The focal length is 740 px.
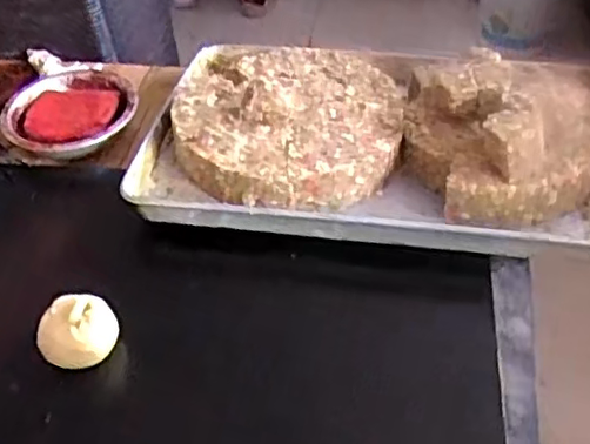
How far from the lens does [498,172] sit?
87.3 centimetres

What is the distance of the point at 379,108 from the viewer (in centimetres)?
100.8

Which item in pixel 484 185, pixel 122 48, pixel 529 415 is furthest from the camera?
pixel 122 48

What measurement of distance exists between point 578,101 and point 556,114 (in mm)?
34

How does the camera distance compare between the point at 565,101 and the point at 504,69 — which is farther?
the point at 504,69

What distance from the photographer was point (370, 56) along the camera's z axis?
1.097m

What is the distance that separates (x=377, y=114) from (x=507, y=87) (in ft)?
0.550

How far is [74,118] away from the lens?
1.039 m

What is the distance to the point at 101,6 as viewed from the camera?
1210 millimetres

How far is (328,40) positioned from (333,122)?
77.09 inches

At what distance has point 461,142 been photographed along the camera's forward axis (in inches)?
37.26

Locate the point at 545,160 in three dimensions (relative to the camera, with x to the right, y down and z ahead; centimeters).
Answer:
(28.9, -7.1, 86.3)

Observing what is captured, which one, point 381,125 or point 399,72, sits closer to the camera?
point 381,125

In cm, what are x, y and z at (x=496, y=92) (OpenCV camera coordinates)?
(25.6, -16.5, 95.1)

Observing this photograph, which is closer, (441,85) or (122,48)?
(441,85)

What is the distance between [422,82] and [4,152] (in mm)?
607

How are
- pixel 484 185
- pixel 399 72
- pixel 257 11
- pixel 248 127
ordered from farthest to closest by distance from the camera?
pixel 257 11 > pixel 399 72 > pixel 248 127 > pixel 484 185

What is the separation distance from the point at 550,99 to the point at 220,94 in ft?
1.408

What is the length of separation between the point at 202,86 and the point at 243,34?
73.41 inches

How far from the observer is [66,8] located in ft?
3.883

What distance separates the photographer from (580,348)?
1.716m

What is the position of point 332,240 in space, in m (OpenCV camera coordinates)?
(0.043, 0.021, 0.871)

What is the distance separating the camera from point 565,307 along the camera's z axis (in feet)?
5.583
